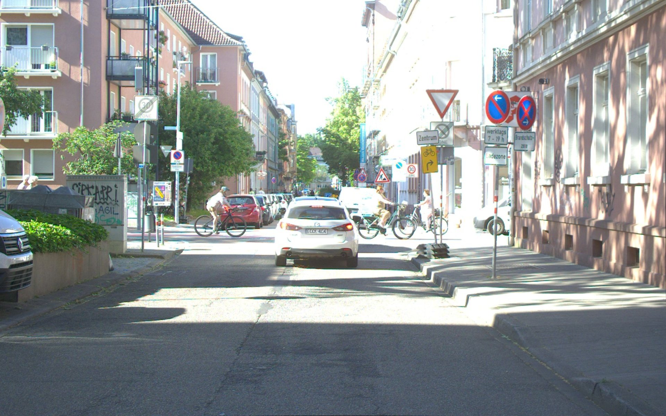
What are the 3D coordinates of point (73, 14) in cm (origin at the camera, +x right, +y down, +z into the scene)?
(-1154, -844, 5323)

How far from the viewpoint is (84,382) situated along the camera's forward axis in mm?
9923

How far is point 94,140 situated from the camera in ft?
163

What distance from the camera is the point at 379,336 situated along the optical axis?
13.4 meters

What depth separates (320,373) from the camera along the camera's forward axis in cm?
1051

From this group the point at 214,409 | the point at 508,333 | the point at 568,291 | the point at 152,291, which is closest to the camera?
the point at 214,409

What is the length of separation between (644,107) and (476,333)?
6914 mm

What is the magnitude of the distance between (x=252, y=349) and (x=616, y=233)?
10081 mm

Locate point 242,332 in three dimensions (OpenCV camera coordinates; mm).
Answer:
(-1002, 1467, 13574)

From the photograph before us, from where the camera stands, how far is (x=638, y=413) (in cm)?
807

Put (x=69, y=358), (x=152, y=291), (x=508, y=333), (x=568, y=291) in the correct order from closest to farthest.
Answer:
(x=69, y=358) → (x=508, y=333) → (x=568, y=291) → (x=152, y=291)

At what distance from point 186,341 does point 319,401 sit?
4090 millimetres

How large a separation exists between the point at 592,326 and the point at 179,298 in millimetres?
7399

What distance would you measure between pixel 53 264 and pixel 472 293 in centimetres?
635

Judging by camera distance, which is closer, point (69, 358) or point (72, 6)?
point (69, 358)

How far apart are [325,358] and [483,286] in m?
8.00

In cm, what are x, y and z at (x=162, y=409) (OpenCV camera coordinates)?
(-121, 147, 855)

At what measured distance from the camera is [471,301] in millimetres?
17968

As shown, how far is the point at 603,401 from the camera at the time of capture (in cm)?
900

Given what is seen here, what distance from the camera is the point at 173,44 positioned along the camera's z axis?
7069 cm

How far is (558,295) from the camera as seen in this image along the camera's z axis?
1695cm

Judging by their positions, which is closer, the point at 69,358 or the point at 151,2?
the point at 69,358

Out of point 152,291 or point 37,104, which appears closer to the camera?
point 152,291
